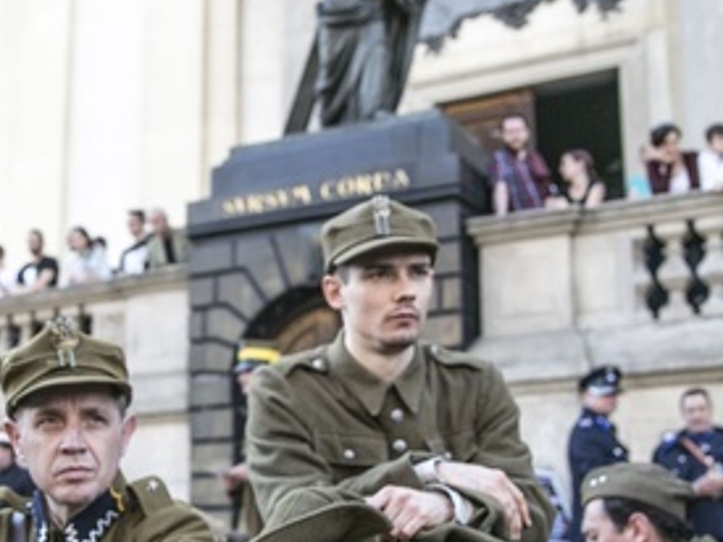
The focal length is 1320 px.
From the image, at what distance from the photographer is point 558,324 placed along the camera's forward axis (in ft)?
31.8

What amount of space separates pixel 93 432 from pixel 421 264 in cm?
107

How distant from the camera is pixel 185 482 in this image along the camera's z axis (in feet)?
37.3

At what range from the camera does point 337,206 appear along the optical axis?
10.3 metres

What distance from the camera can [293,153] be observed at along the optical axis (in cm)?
1067

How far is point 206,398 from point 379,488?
792cm

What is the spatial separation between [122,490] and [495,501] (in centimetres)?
93

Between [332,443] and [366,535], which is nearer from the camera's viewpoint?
[366,535]

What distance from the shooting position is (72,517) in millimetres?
3146

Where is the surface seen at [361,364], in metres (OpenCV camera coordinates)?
(0.00, 0.26, 3.74)

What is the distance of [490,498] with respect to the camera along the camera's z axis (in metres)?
3.33

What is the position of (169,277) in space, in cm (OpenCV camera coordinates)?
(-168, 6, 1151)

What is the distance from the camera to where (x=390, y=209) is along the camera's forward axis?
376cm

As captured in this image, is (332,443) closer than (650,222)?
Yes

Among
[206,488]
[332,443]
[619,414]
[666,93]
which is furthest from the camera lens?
[666,93]

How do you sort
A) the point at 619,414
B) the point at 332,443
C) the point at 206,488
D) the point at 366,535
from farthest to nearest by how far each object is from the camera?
the point at 206,488 > the point at 619,414 > the point at 332,443 > the point at 366,535

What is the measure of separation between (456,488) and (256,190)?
25.0ft

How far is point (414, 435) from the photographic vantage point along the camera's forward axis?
3.70 m

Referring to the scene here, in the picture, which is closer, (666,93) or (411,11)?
(411,11)

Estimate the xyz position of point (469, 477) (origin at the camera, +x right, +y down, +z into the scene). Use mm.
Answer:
(268, 522, 3367)

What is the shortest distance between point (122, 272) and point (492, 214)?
3.81 m

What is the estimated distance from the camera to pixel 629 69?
1467cm

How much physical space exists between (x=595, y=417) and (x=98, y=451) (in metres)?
5.27
